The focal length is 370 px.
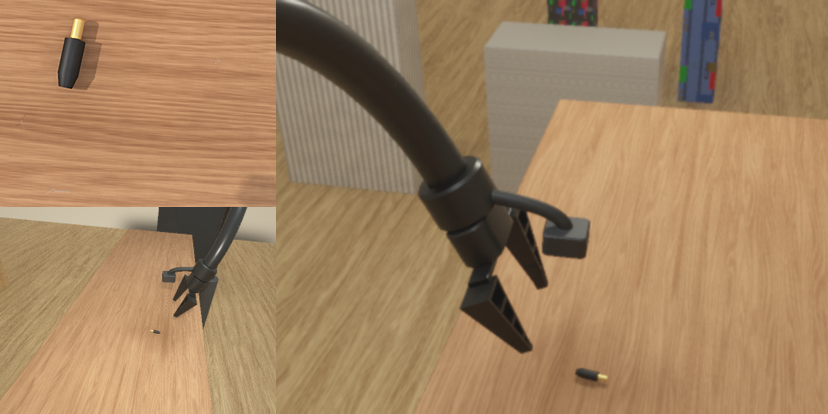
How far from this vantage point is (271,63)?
19.4 centimetres

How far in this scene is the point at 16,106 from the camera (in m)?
0.20

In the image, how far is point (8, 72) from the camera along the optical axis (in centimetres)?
19.8

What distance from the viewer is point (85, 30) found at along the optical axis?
0.20 meters

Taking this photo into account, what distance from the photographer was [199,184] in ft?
0.64

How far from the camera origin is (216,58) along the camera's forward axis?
0.639ft

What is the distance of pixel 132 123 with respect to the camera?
196 mm

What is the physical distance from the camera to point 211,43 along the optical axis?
0.639 ft

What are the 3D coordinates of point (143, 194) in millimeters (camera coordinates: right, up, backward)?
(3, -49, -197)

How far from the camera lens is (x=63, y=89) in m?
0.20
